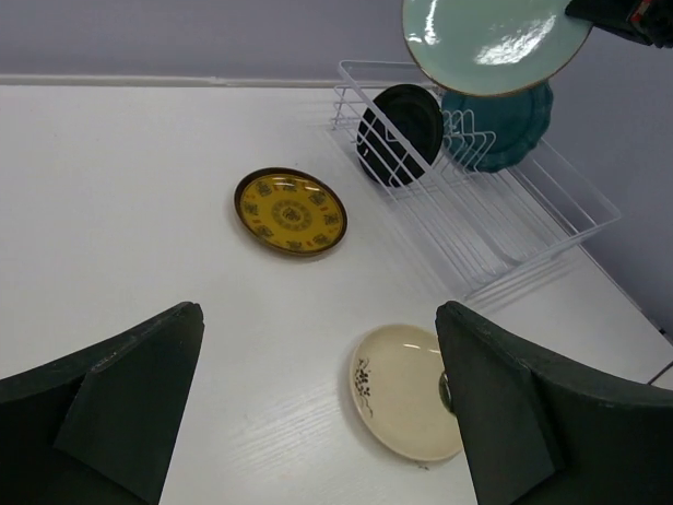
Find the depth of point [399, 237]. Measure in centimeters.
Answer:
Close to 62 centimeters.
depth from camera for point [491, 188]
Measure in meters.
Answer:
It's roughly 0.79 meters from the lens.
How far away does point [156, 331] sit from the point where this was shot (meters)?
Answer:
I'd say 0.11 meters.
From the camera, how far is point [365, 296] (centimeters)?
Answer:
Roughly 53 centimeters from the viewpoint.
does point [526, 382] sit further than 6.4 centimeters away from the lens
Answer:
yep
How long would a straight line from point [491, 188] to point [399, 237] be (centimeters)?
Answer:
I get 28 centimeters.
